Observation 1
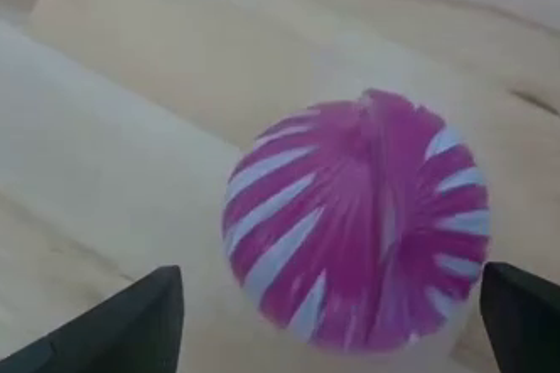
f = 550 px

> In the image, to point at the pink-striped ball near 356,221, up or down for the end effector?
up
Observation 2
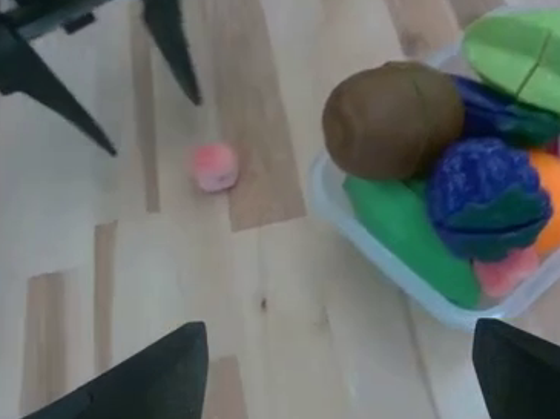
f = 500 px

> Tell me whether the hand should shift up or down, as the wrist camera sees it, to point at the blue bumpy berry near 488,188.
up
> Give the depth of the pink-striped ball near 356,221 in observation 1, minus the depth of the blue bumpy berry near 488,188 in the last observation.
-8.9 cm
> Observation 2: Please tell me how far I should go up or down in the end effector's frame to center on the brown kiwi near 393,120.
up 3.4 cm
